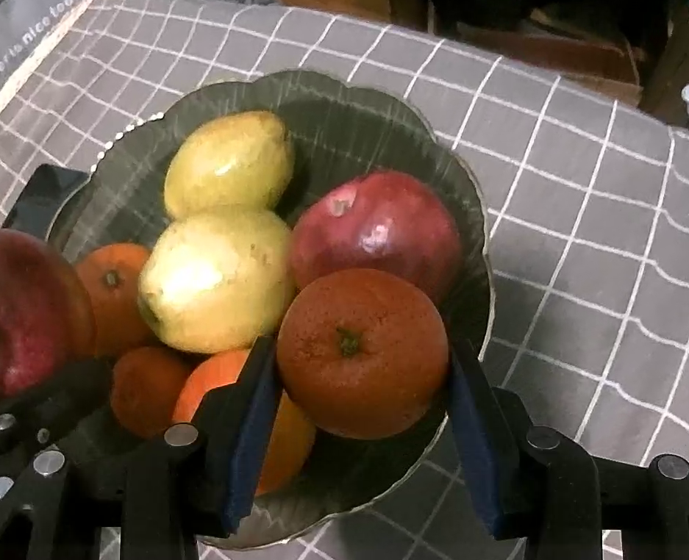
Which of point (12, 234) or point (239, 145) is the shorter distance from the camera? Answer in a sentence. Pretty sure it's point (12, 234).
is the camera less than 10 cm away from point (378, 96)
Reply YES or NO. NO.
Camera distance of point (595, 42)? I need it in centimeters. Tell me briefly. 54.9 cm or so.
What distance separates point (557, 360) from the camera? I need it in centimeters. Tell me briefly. 18.3 cm or so.
